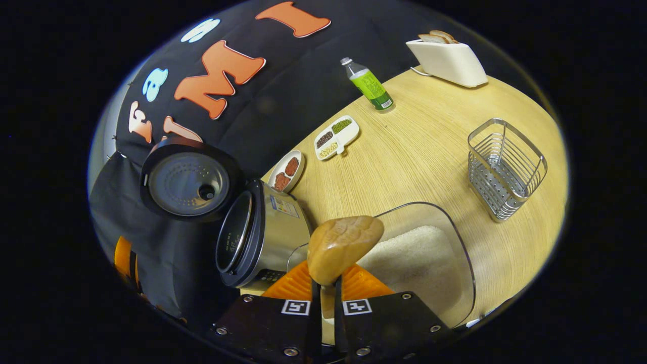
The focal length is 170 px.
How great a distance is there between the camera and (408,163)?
0.278 meters

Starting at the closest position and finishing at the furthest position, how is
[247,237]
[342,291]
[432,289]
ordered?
[342,291]
[432,289]
[247,237]

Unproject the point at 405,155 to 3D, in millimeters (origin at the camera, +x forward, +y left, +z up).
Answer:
(291, -162, 69)

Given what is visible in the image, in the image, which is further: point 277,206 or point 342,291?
point 277,206

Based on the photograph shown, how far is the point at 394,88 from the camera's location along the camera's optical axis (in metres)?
0.418

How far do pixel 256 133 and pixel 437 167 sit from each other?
0.698 m

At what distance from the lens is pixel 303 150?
634mm

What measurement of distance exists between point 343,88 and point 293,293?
0.689 m

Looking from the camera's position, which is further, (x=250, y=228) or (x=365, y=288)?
(x=250, y=228)

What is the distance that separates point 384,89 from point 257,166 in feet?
2.375

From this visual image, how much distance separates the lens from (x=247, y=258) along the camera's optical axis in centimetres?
18.5

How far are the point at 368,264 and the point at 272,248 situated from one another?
14.2 cm

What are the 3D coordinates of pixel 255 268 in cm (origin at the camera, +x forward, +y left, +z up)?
(17.9, 9.5, -12.8)

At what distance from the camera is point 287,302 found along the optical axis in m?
0.065

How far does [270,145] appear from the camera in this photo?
719mm

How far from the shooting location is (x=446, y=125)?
242 millimetres

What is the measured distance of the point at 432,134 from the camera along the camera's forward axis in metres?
0.261
